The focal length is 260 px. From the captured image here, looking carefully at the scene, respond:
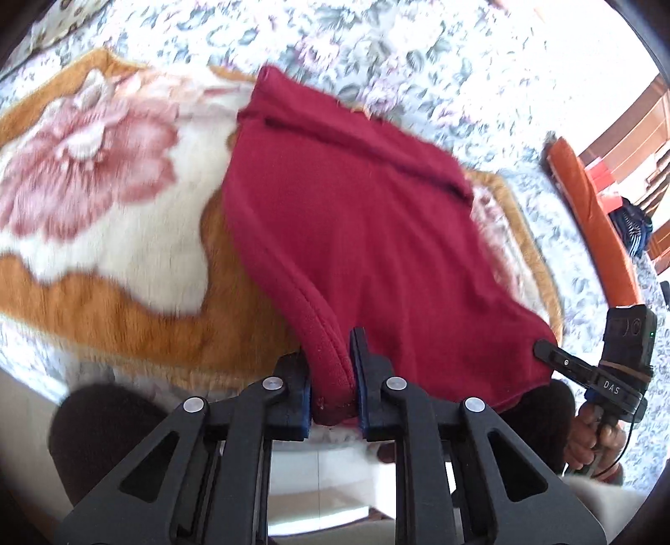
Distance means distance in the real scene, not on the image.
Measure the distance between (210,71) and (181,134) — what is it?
0.22m

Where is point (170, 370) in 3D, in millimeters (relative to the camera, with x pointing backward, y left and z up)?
(-143, 111, -66)

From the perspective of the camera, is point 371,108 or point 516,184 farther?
point 516,184

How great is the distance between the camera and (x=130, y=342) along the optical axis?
0.13 meters

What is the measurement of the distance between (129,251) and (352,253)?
0.18 metres

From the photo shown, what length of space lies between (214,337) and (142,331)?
53 mm

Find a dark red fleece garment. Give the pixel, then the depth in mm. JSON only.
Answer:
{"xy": [369, 235], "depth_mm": 239}

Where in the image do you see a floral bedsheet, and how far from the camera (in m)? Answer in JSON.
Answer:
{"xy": [377, 55], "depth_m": 0.353}

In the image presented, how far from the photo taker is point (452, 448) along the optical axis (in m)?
0.06

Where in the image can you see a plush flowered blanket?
[101, 201]

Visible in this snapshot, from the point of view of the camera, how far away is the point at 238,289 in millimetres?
177

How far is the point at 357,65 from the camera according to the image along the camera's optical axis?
1.194 ft

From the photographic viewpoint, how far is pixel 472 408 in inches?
2.50

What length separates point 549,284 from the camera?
37.6 cm

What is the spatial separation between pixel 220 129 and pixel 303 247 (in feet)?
0.61

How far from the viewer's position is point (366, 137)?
0.32 m

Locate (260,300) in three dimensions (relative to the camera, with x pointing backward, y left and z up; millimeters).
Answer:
(-180, 51, -18)

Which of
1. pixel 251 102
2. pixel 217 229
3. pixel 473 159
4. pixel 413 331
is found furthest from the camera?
pixel 473 159

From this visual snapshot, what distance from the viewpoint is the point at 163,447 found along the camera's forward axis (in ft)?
0.16

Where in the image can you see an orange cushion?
[595, 227]

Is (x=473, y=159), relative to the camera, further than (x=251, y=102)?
Yes
